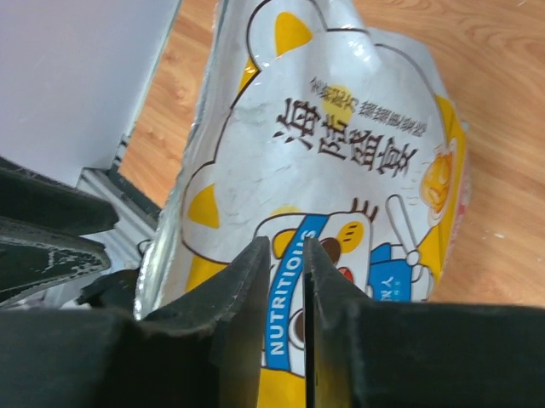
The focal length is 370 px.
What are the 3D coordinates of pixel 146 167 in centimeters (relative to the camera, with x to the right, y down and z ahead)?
(-19.7, -5.8, 58.8)

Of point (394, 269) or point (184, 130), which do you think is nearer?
point (394, 269)

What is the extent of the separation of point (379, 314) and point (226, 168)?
0.168 metres

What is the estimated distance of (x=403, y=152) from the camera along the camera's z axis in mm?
242

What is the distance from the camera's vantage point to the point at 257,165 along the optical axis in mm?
201

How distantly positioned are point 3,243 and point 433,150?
0.243 meters

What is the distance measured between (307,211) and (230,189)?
0.051 m

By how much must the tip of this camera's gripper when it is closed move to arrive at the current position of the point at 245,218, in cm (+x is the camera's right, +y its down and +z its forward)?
(-1.9, -0.9, 5.8)

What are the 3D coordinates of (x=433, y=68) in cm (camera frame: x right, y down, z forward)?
(11.1, -9.3, 24.3)

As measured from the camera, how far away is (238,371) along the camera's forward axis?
7.6cm

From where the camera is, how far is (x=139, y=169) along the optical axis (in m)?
0.598

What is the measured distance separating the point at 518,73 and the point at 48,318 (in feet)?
1.343

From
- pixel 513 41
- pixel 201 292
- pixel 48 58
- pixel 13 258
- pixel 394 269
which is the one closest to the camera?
pixel 201 292

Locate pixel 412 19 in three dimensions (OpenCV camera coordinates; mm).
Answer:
(150, -197, 377)

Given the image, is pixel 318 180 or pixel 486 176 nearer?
pixel 318 180

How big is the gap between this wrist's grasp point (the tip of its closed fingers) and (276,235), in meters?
0.069

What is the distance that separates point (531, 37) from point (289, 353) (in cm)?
35.2

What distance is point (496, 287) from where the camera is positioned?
0.339m

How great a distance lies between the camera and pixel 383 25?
15.46 inches

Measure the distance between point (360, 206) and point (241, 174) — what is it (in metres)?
0.087

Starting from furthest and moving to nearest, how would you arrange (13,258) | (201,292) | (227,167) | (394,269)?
(394,269)
(227,167)
(13,258)
(201,292)

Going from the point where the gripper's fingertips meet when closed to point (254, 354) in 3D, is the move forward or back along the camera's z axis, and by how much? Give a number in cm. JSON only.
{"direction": "back", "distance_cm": 5.0}

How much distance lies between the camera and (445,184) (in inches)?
10.28

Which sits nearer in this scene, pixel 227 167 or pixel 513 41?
pixel 227 167

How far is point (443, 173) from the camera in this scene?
0.845 feet

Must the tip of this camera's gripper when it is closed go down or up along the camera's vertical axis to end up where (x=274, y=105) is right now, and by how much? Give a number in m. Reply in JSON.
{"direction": "up", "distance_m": 0.070}

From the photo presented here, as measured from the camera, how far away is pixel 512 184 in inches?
13.04
